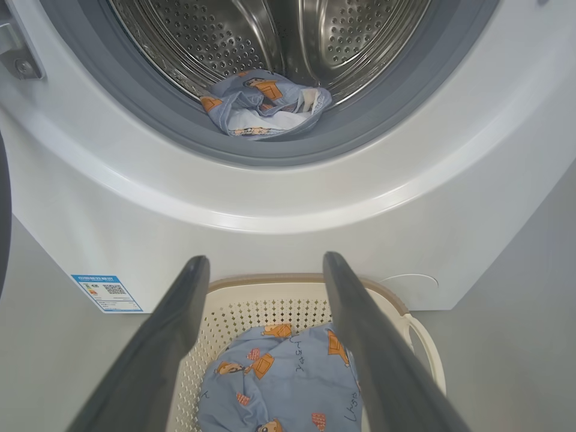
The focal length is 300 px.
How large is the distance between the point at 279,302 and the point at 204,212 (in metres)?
0.182

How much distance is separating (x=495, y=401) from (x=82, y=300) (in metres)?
0.673

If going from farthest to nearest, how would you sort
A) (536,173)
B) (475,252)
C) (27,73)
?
(475,252), (536,173), (27,73)

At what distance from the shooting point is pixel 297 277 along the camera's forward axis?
1.300 ft

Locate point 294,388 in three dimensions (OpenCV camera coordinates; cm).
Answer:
(0.8, 23.5, 40.2)

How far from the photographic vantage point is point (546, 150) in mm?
271

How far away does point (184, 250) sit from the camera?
1.174ft

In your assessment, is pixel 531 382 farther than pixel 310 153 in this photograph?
Yes

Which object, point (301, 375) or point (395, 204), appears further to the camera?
point (301, 375)

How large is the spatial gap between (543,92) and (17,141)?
450mm

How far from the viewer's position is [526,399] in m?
0.417

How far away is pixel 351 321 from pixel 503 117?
0.885ft

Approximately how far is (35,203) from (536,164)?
19.92 inches

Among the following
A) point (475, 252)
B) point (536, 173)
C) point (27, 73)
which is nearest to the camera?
point (27, 73)

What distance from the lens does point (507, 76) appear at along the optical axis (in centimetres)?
23.8

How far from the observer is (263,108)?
1.130 feet

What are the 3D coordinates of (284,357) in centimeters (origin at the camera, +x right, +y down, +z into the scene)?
(-0.7, 21.0, 43.6)

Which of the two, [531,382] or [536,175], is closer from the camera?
[536,175]

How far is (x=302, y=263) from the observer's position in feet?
1.271

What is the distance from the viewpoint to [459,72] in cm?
23.7

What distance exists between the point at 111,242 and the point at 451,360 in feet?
1.673

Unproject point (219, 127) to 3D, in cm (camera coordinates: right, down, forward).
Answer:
(-7.1, -9.0, 29.2)

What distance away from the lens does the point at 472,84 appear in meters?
0.244
